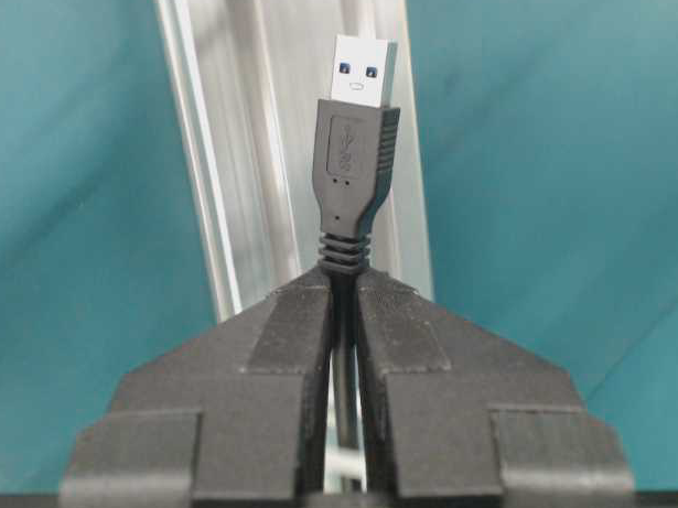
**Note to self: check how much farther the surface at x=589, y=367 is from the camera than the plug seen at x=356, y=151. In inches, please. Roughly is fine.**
6

